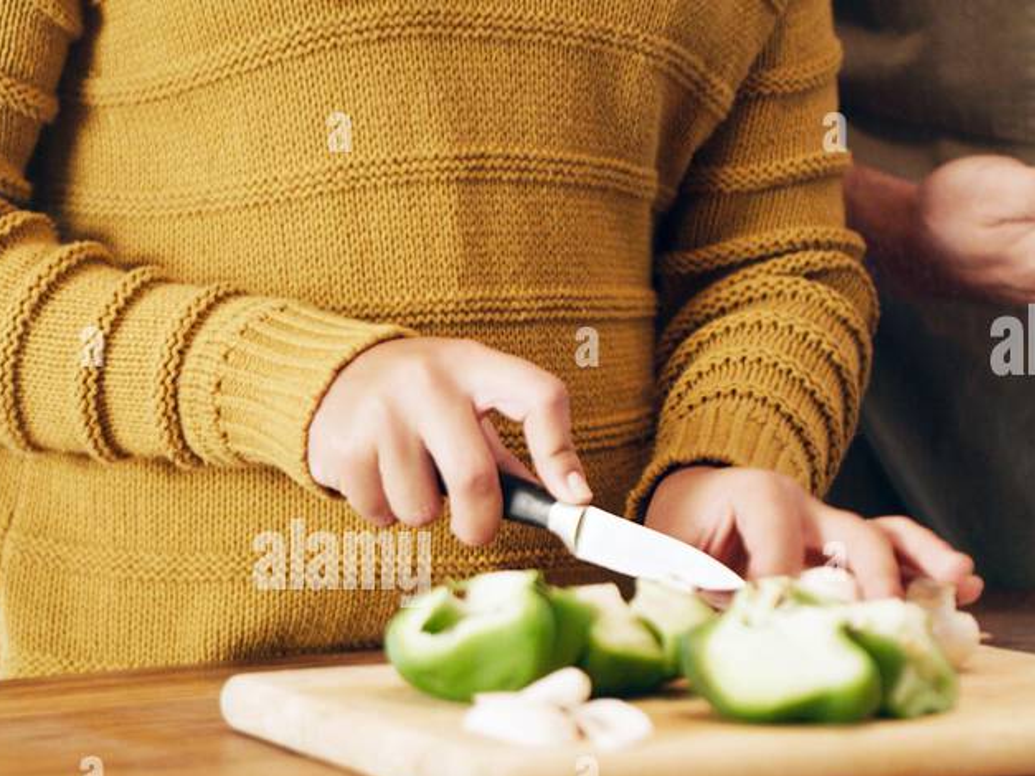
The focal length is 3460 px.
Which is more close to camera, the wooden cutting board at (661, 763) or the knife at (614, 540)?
Should be the wooden cutting board.
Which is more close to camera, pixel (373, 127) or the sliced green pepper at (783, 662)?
Should be the sliced green pepper at (783, 662).
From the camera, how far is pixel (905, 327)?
It's roughly 219.3 cm from the lens.
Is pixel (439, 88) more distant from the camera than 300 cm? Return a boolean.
false
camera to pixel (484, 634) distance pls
That's 138.3 cm.
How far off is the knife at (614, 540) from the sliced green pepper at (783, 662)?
They're about 19.3 cm apart.
